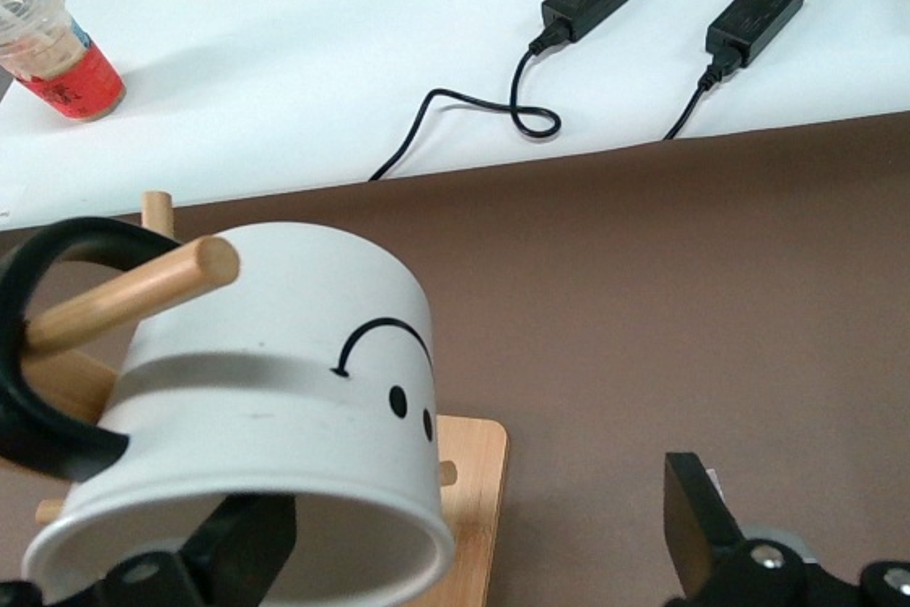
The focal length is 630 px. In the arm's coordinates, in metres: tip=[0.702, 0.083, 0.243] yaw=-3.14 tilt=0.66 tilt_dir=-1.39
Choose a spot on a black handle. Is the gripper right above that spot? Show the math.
Black handle: at (42, 440)
Going straight down, the gripper lands at: (566, 557)
Error right in the picture ≈ -0.081 m
Error up in the picture ≈ -0.002 m
Picture right, in the arm's axes = (cos(yaw), sin(yaw)) = (cos(-3.14), sin(-3.14)) = (-1.000, -0.002)
Picture up, in the arm's axes = (-sin(yaw), cos(yaw)) = (0.002, -1.000)
Move = error right × picture right + error up × picture up = -0.081 × (-1.000, -0.002) + (-0.002) × (0.002, -1.000) = (0.081, 0.002) m
Goal = tip + move = (0.702, 0.083) + (0.081, 0.002) = (0.783, 0.085) m
Length of the move = √(0.081² + 0.002²) = 0.081 m
Lined up (within 0.02 m)? 0.081 ≥ 0.02, so no
